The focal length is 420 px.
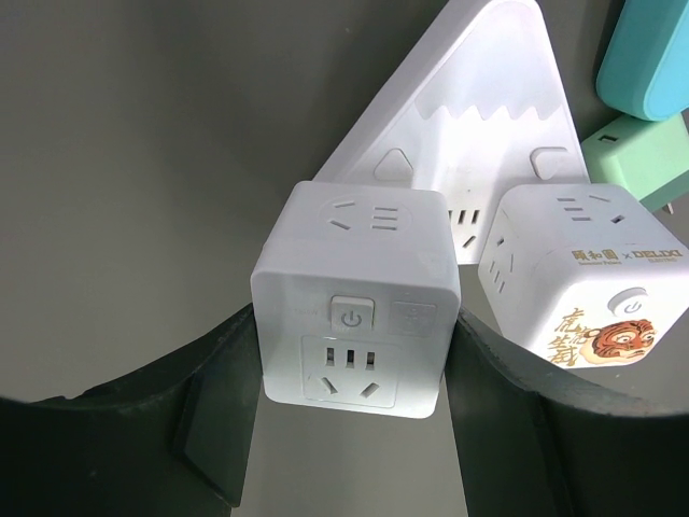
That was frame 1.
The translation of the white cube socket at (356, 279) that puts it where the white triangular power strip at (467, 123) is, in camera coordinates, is 0.044 m to the right, 0.058 m up and 0.049 m forward.
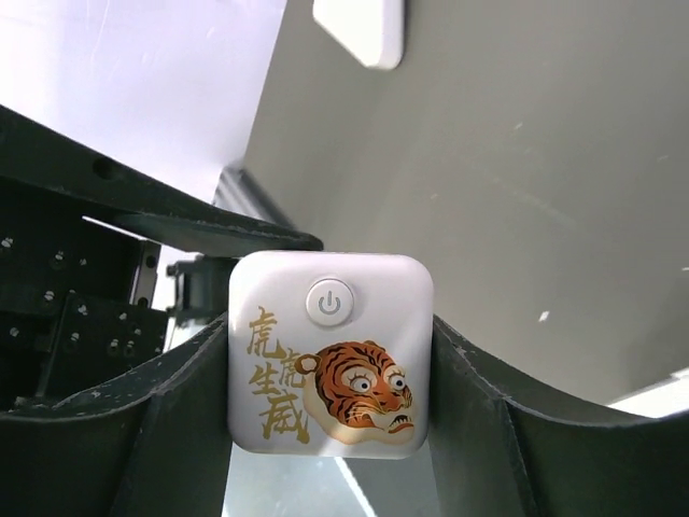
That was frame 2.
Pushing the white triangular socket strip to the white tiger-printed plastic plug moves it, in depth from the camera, closer
